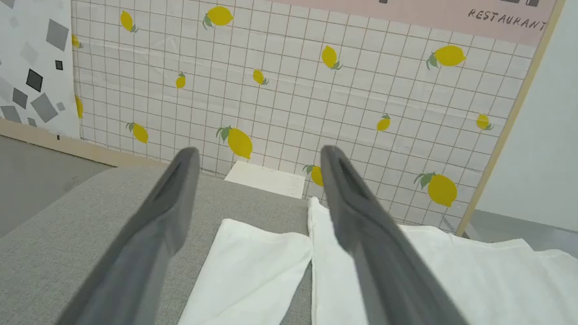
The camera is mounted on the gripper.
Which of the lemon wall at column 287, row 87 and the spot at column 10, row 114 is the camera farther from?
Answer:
the spot at column 10, row 114
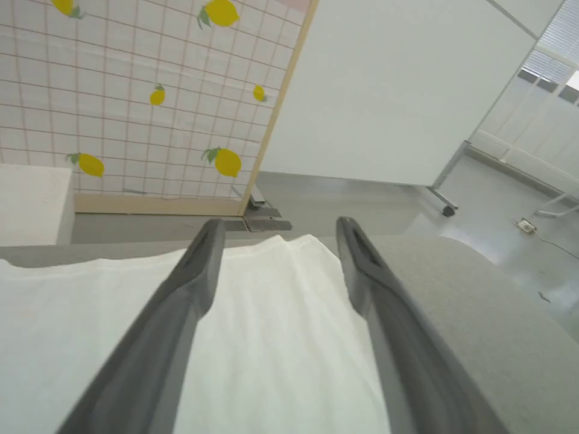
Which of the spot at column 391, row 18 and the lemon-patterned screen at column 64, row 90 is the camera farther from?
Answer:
the spot at column 391, row 18
